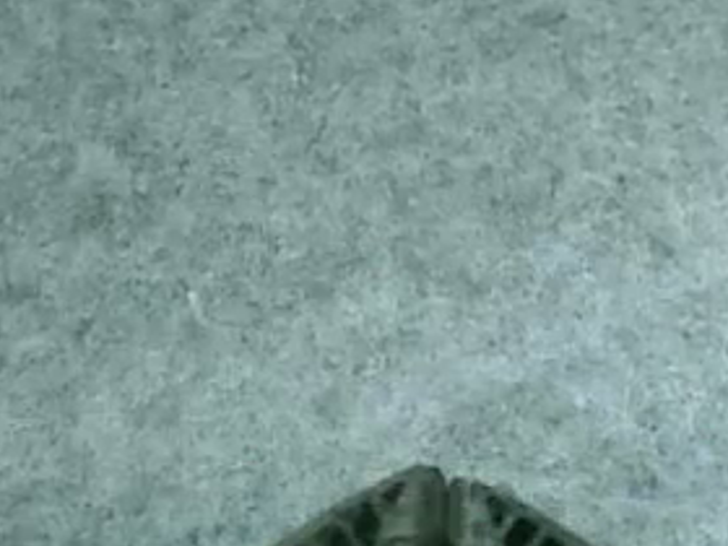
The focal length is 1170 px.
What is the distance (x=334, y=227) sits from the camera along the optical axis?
0.718 feet

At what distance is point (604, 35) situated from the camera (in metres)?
0.23

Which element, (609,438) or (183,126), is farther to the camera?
(183,126)

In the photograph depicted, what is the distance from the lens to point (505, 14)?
0.766 feet

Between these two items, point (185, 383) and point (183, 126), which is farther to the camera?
point (183, 126)

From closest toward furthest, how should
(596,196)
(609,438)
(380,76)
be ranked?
(609,438) < (596,196) < (380,76)

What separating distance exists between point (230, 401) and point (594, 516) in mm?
66

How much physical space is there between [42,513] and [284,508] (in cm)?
4.1

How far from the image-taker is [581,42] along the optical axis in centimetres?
22.7

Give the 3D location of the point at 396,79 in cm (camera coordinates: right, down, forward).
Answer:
(0.6, -3.8, 23.1)

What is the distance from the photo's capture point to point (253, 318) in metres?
0.21

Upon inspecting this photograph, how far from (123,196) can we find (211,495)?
0.207ft

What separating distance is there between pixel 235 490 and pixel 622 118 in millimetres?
98

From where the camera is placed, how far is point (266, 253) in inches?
8.64

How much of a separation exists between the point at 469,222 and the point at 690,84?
2.00 inches

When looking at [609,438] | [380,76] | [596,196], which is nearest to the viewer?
[609,438]

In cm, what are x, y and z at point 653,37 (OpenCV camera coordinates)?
(5.6, -4.6, 22.4)

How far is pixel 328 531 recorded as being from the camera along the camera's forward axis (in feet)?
0.36

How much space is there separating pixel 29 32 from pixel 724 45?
5.56 inches

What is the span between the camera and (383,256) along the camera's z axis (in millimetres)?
214

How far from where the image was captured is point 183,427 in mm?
207

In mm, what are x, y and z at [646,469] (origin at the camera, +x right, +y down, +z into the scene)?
(46, 32, 188)
